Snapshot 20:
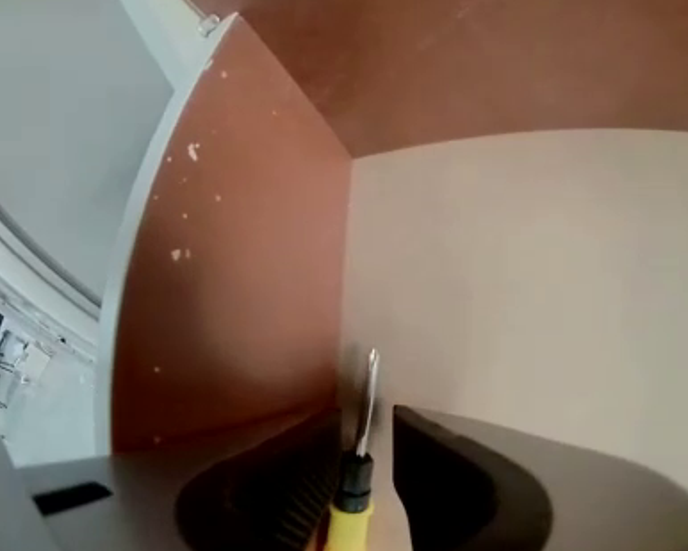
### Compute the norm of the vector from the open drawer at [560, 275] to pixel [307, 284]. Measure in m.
Around 0.108 metres, point to point.

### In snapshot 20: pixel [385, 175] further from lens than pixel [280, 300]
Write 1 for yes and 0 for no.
1

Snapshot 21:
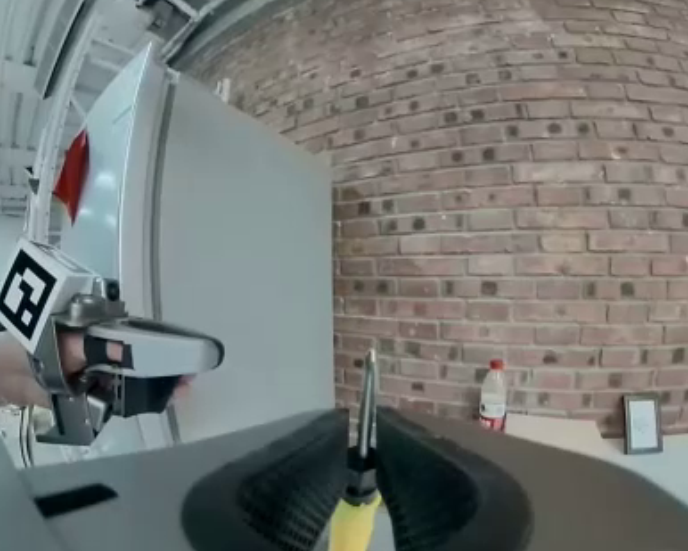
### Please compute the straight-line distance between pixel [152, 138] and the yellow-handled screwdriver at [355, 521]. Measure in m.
About 0.460 metres.

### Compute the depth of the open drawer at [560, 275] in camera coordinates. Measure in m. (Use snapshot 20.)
0.093 metres from the camera.

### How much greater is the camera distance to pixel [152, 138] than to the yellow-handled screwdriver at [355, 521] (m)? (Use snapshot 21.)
0.201 metres more distance.

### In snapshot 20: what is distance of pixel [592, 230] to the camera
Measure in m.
It's 0.088 metres away.

